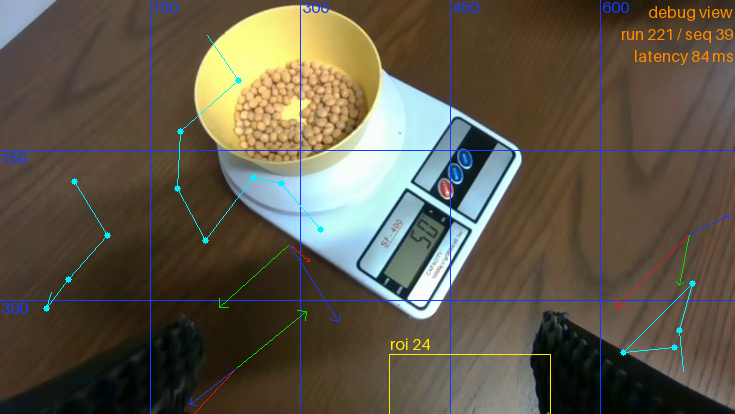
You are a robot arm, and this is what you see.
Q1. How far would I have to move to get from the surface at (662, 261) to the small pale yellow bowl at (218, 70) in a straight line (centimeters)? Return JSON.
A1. {"estimate_cm": 33.8}

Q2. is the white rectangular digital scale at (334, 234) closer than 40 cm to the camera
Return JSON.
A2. {"estimate": true}

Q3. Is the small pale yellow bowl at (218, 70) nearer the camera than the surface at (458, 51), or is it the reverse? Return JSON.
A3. {"estimate": "small pale yellow bowl at (218, 70)"}

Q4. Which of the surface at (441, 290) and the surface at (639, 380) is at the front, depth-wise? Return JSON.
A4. {"estimate": "surface at (639, 380)"}

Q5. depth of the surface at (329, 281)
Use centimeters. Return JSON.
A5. {"estimate_cm": 27.0}

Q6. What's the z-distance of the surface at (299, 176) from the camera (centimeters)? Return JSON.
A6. {"estimate_cm": 25.0}

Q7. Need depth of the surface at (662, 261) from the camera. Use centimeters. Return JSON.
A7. {"estimate_cm": 26.6}

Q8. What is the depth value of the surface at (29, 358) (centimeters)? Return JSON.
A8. {"estimate_cm": 25.9}

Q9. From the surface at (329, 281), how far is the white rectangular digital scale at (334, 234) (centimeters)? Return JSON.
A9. {"estimate_cm": 3.7}

